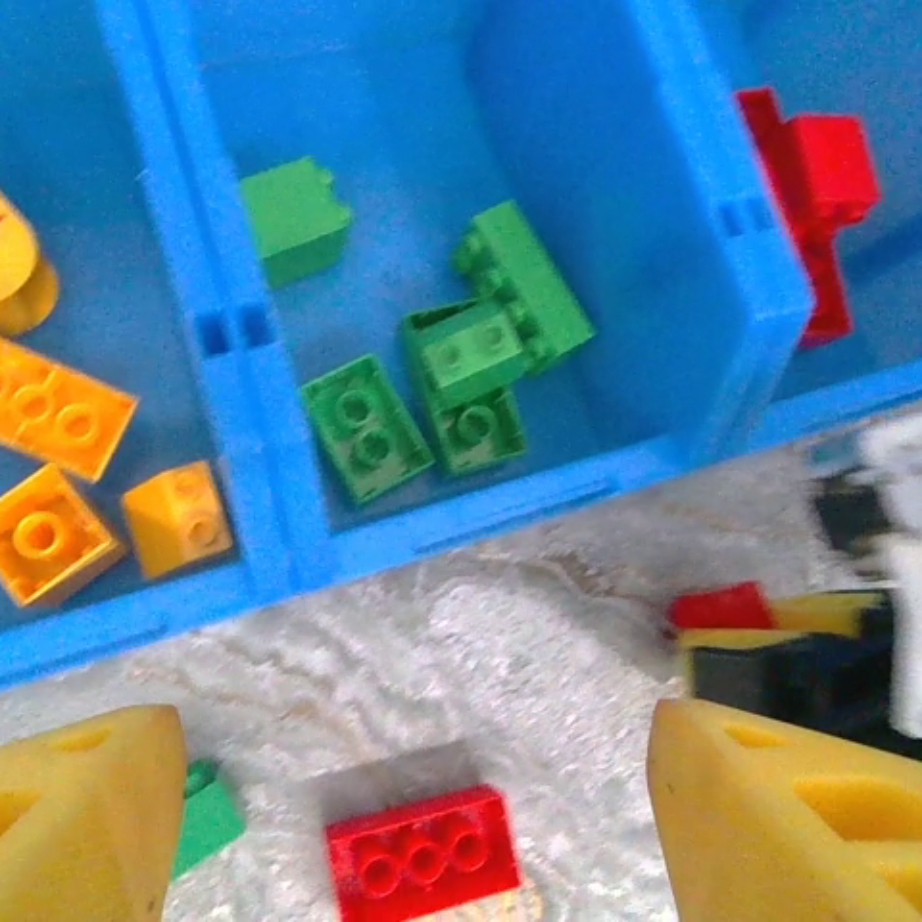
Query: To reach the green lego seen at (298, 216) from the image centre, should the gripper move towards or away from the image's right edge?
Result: away from
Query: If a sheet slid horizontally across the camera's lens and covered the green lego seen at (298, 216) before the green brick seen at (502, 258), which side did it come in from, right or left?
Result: left
